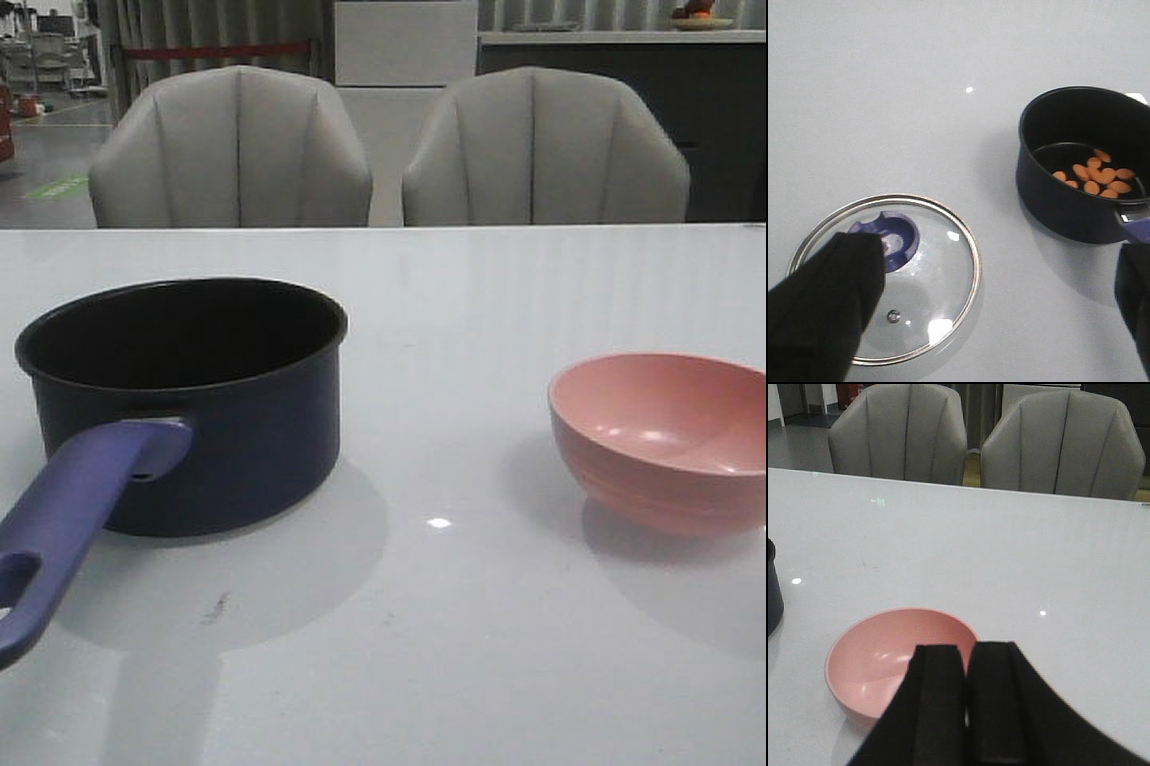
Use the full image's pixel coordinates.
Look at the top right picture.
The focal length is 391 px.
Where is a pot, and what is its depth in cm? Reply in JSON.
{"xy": [1066, 207], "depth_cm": 37.3}
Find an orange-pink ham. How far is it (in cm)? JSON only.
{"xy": [1097, 174], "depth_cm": 47.3}
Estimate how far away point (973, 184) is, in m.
0.455
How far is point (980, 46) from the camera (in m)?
0.662
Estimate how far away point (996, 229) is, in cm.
41.5
